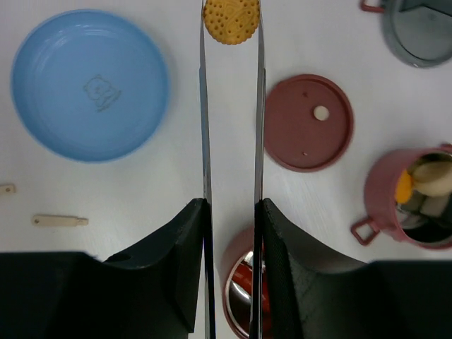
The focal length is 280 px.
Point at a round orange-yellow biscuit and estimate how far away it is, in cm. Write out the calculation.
Location: (231, 20)
Edge pixels: (205, 22), (258, 22)
Apparent span = 258 - 205 = 53 px
Actual span ~ 4.4 cm
Depth = focal length * actual span / apparent span = 280 * 4.4 / 53 = 23.2 cm
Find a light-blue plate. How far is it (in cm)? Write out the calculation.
Location: (90, 79)
Edge pixels: (24, 41), (155, 129)
Apparent span = sqrt((155 - 24)**2 + (129 - 41)**2) = 158 px
Actual span ~ 19.7 cm
Depth = focal length * actual span / apparent span = 280 * 19.7 / 158 = 34.9 cm
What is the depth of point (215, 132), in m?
0.404
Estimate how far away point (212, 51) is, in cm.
40.0
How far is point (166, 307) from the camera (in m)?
0.070
